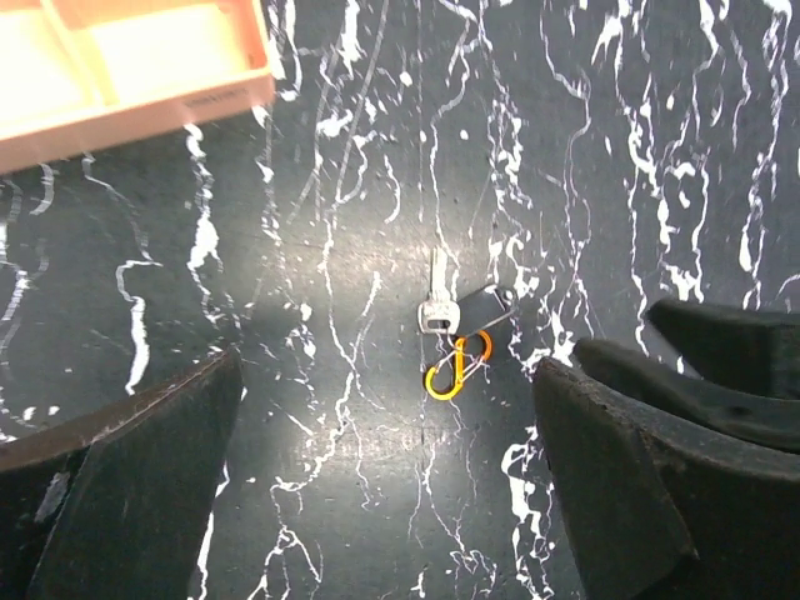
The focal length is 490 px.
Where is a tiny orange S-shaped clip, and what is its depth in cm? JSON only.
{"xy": [459, 374], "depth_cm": 30.3}
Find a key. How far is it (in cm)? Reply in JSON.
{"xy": [438, 313], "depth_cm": 30.1}
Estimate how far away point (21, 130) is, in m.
0.218
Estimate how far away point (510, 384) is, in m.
0.314
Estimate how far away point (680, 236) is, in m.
0.340
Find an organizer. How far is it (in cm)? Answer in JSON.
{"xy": [88, 81], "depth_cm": 22.1}
